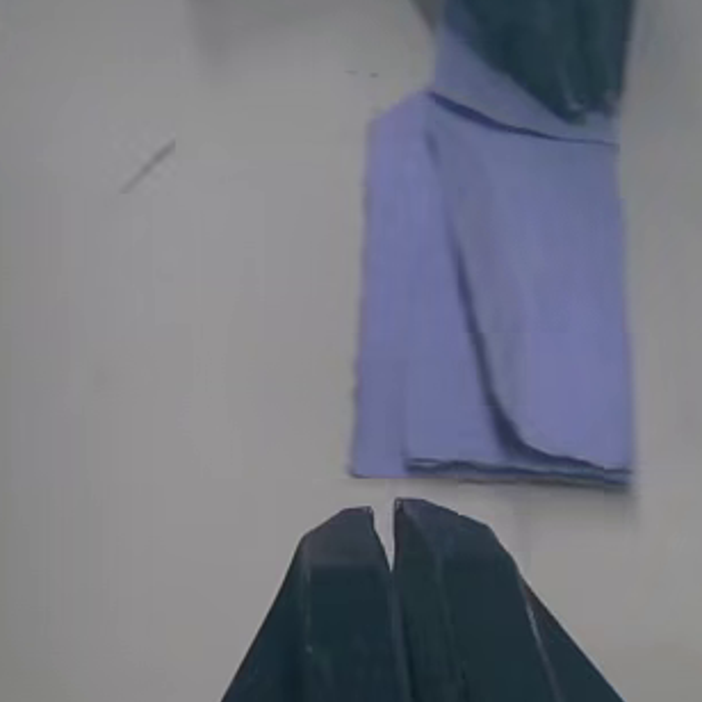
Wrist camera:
the folded paper at 498,304 width (centimeters) ... 4.4
range to the folded paper at 498,304 (centimeters) ... 14.5
